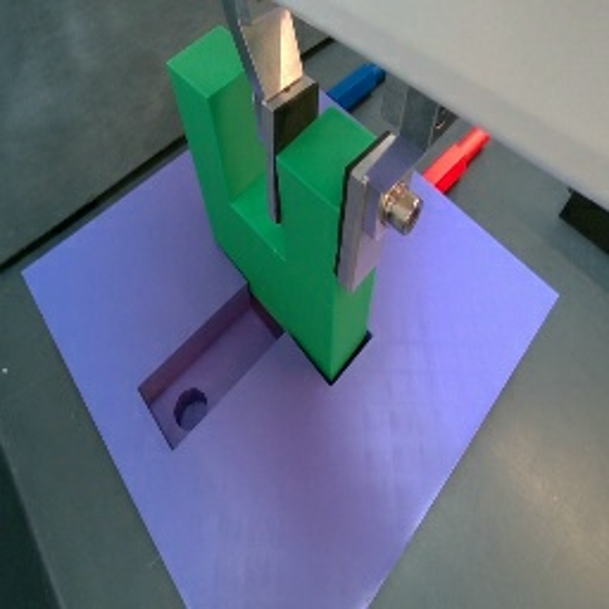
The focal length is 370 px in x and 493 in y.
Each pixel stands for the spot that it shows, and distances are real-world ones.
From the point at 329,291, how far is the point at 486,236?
0.14m

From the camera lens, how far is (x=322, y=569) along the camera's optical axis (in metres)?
0.16

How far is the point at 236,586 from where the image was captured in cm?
15.7

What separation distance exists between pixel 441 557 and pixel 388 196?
0.580 ft

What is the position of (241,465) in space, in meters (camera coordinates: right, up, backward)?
(-0.027, -0.057, -0.178)

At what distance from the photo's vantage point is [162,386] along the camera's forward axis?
21.1 centimetres

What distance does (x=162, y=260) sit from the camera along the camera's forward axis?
22.8cm

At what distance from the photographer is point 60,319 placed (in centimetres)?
21.0

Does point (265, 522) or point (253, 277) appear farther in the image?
point (253, 277)

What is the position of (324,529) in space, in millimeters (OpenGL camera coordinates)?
(12, -75, -167)

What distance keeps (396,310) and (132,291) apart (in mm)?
154

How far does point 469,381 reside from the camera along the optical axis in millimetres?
196

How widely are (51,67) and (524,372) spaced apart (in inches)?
15.51

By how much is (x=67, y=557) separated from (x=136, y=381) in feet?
0.30

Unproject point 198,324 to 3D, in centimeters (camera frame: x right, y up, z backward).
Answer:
(-5.6, -0.7, -21.0)

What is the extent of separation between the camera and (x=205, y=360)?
224mm

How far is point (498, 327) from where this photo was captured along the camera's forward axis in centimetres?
21.0

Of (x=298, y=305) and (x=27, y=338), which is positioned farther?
(x=27, y=338)

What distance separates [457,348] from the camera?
20.4 cm

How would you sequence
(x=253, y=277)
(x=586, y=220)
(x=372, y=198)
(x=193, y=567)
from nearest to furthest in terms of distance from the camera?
(x=372, y=198) → (x=193, y=567) → (x=253, y=277) → (x=586, y=220)

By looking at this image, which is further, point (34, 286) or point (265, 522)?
point (34, 286)

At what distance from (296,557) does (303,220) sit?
10.9 cm

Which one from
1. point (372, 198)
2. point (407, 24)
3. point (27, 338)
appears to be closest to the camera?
point (407, 24)
